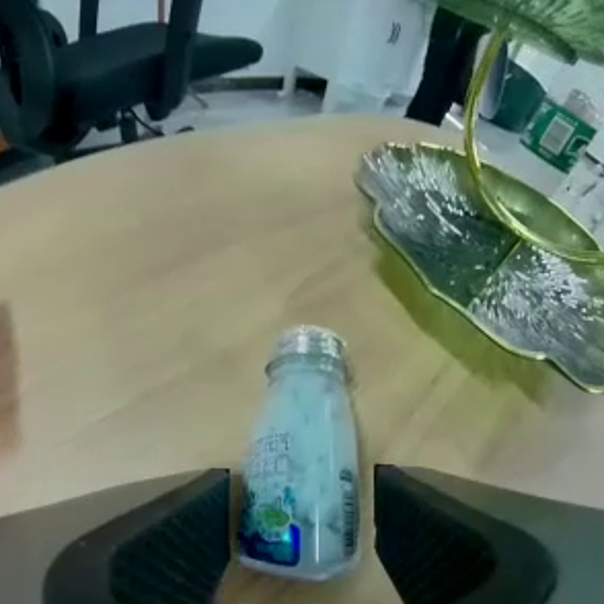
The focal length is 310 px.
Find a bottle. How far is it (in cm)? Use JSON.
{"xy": [303, 411], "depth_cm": 9.7}
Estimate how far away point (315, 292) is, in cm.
16.8
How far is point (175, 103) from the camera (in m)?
0.527
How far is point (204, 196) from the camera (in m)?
0.202
